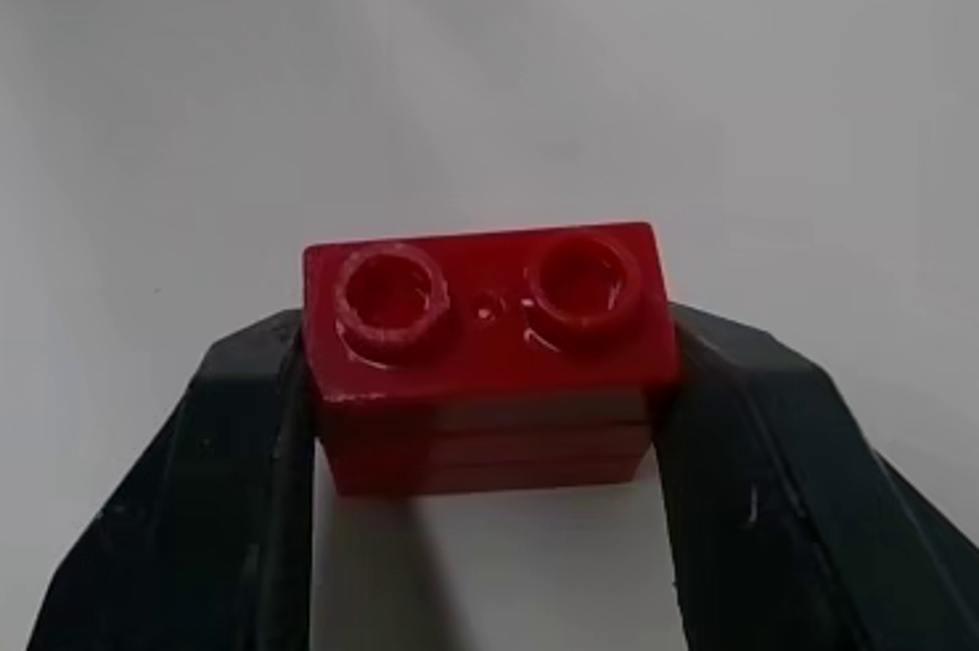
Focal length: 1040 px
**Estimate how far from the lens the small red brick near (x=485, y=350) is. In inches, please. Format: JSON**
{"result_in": 3.4}

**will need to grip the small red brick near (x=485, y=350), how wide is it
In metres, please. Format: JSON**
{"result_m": 0.030}

